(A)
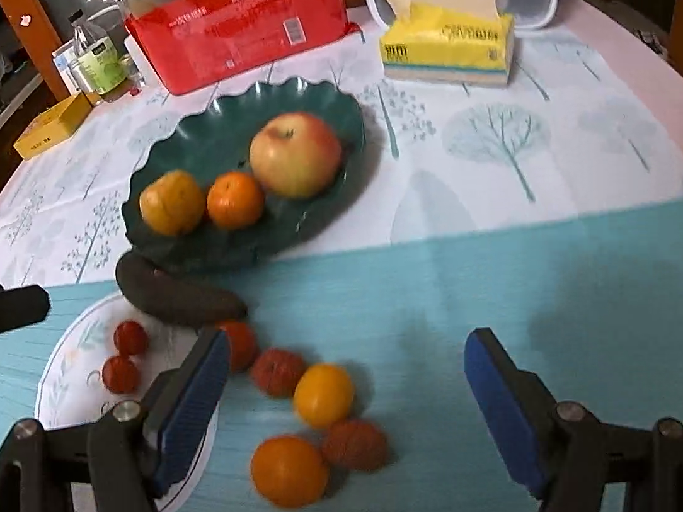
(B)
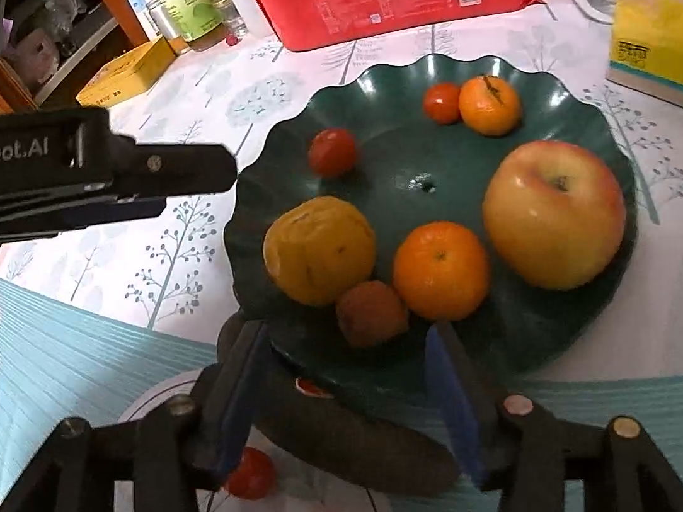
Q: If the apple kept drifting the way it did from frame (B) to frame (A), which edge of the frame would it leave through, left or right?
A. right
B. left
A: B
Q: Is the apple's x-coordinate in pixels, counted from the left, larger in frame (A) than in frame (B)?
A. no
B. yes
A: A
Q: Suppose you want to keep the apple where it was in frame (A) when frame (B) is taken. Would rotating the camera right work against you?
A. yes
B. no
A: B
